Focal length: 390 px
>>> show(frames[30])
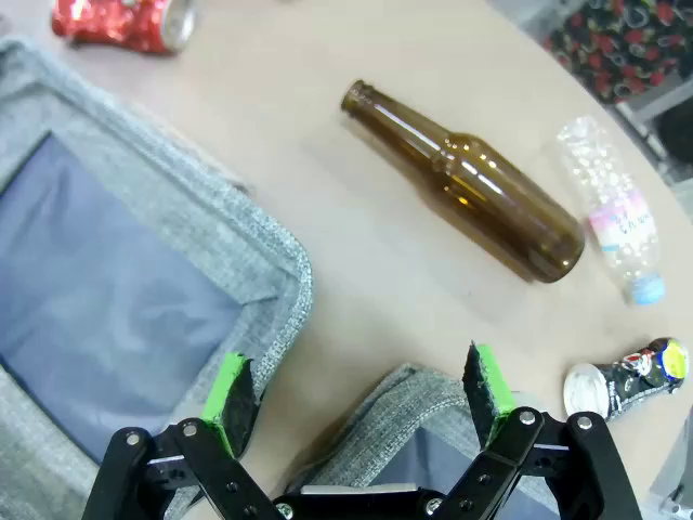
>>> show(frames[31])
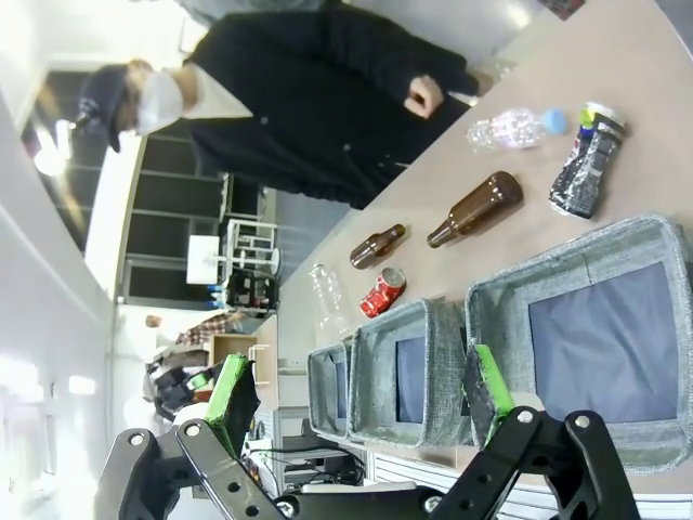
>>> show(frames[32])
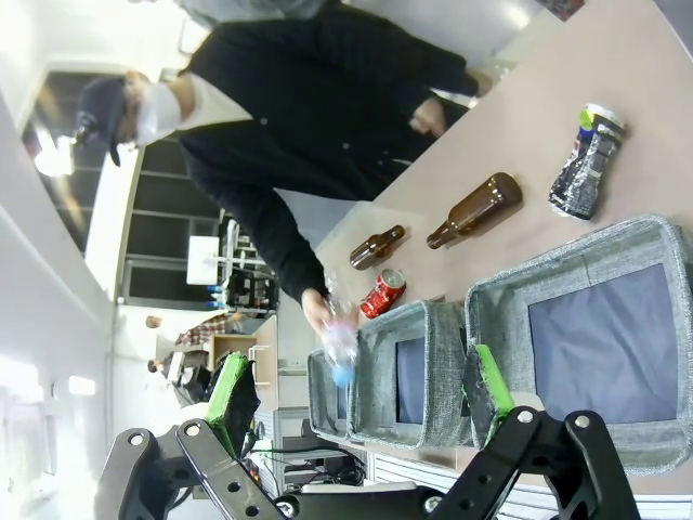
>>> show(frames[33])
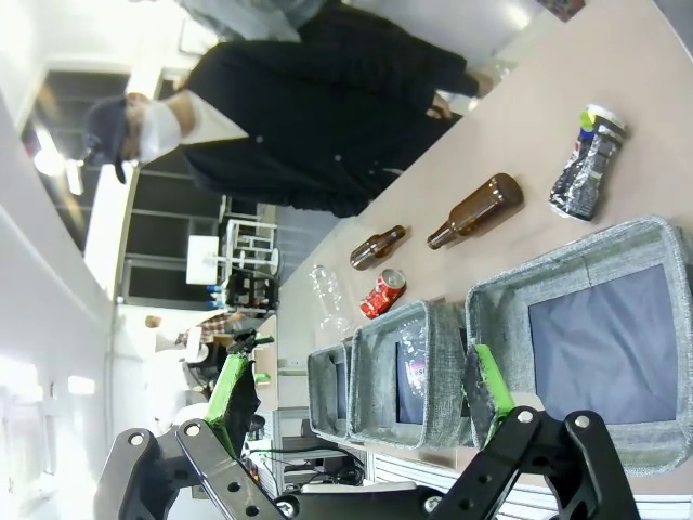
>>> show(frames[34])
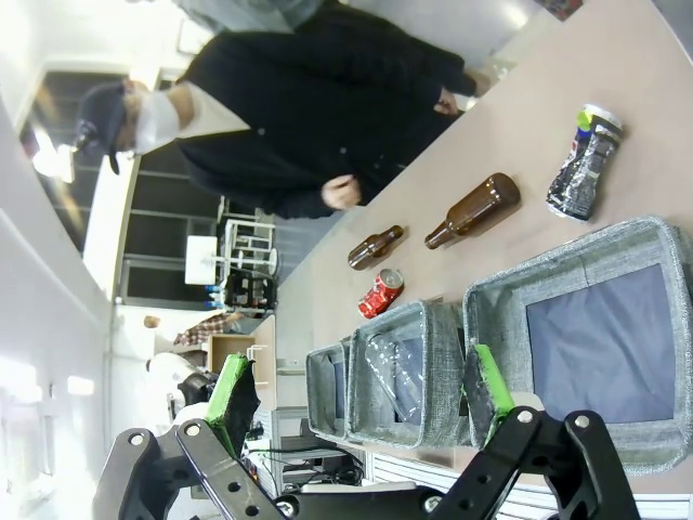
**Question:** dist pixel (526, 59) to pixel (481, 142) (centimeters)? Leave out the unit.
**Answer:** 15.6

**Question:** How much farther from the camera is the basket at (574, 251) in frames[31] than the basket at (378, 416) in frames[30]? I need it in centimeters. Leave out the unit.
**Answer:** 14.6

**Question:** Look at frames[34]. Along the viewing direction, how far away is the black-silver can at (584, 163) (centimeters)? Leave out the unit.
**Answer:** 36.4

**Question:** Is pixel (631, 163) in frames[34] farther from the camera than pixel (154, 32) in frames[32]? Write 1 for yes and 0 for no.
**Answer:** 0

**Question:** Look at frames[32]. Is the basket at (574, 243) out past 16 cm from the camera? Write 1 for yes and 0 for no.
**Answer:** 1

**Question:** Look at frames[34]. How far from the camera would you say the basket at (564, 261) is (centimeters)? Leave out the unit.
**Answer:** 39.1

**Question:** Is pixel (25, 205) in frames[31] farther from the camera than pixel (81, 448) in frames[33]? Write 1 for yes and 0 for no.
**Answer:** 0

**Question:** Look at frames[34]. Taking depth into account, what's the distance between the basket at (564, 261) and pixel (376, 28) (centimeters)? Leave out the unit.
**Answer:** 127.0

